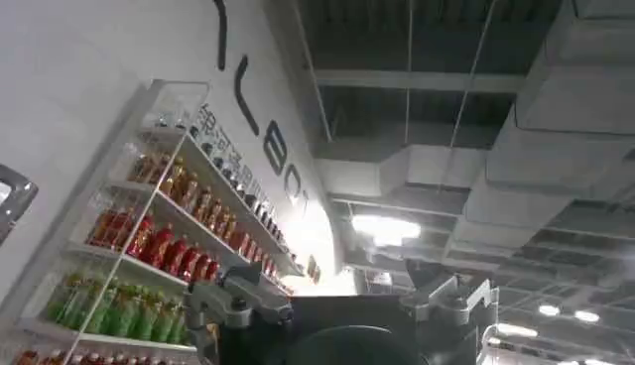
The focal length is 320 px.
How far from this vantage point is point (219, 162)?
177.4 centimetres

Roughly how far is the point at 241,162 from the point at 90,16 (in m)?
1.372

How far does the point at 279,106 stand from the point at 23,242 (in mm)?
2261

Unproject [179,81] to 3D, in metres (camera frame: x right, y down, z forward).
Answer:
(-0.695, -0.521, 1.590)

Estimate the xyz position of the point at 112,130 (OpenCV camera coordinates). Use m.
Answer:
(-0.962, -0.264, 1.488)

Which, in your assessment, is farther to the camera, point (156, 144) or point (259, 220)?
point (259, 220)

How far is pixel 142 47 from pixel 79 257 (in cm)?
103.0

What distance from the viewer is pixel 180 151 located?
5.099 ft

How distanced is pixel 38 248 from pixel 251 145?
5.359 feet

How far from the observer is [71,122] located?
4.312 feet

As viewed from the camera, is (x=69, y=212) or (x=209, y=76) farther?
(x=209, y=76)

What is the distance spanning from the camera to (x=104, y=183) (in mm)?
1394

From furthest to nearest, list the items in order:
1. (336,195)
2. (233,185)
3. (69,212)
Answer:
1. (336,195)
2. (233,185)
3. (69,212)

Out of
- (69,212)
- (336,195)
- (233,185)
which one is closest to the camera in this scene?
(69,212)

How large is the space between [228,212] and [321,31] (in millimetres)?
2471

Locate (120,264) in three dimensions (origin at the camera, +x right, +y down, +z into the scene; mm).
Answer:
(-814, 314, 1310)

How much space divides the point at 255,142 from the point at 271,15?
3.616 ft

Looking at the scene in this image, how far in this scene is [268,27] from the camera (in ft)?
9.000

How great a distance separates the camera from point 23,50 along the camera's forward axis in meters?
1.140

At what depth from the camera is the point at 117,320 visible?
1325 millimetres

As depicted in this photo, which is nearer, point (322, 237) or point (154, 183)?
point (154, 183)

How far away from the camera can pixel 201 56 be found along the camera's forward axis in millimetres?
2010

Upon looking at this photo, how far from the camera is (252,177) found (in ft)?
9.004
